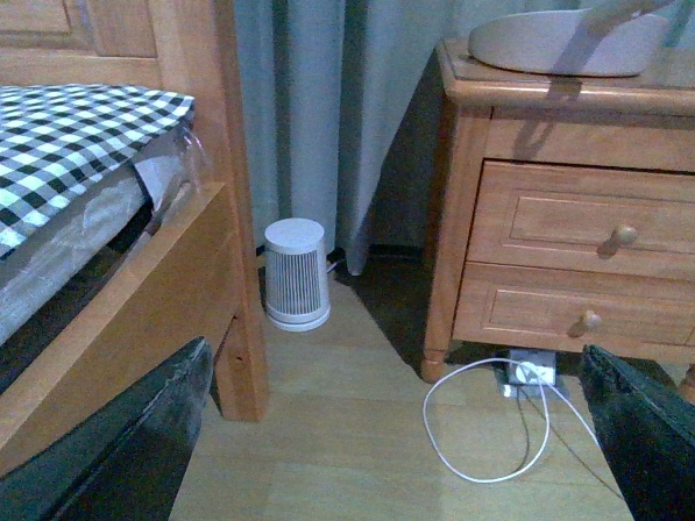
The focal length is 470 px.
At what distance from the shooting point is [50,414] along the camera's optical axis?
24.0 centimetres

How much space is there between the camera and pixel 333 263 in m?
1.063

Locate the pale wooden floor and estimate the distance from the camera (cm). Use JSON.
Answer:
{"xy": [354, 465], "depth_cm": 67.2}

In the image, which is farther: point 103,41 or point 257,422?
point 257,422

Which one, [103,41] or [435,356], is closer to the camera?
[103,41]

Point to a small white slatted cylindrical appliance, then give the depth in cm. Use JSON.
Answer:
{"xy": [297, 273], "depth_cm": 84.8}

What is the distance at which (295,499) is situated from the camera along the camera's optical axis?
0.630 metres

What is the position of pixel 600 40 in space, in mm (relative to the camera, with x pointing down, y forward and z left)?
(-240, 497, -275)

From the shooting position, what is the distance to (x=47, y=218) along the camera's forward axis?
27.0 centimetres

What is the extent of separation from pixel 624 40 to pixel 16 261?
599 mm

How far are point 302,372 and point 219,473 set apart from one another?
21.7 centimetres

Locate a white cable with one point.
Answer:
(490, 479)

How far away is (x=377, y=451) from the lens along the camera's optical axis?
692 mm

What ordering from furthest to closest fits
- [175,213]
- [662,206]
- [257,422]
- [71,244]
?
[257,422] > [662,206] > [175,213] > [71,244]

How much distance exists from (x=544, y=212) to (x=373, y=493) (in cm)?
44.1

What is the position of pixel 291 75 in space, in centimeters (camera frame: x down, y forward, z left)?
(-32.4, 81.0, 9.7)

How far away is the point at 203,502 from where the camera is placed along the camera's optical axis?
2.041 feet

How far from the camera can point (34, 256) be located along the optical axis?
0.896 feet

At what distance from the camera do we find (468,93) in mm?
513

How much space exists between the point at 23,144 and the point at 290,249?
0.546 meters
